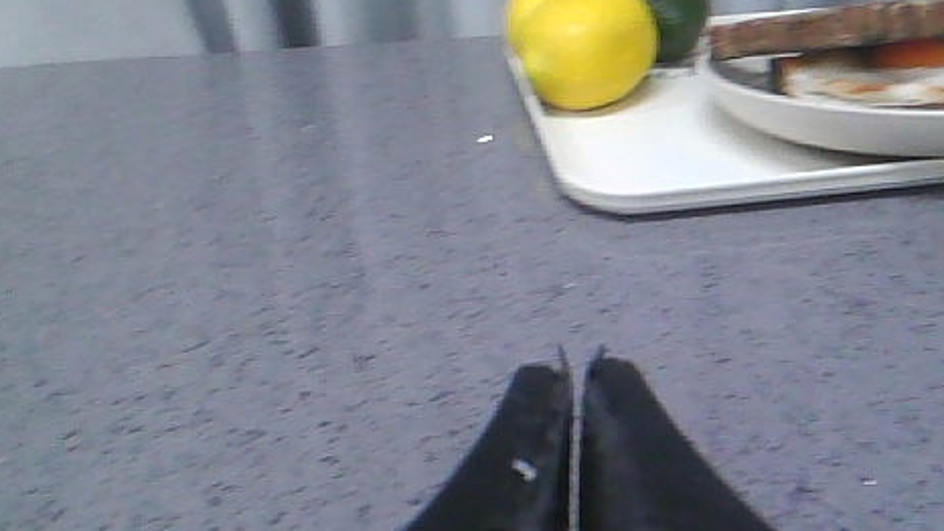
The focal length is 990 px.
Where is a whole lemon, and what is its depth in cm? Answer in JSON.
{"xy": [590, 43], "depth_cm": 49.9}
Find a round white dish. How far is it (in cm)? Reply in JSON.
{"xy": [882, 130], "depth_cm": 40.9}
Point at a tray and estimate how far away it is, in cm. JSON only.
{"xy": [661, 150], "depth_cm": 47.2}
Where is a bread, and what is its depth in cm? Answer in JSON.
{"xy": [874, 23], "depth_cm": 43.3}
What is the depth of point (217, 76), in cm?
62.2
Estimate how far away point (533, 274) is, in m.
0.370
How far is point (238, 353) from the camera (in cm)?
33.0
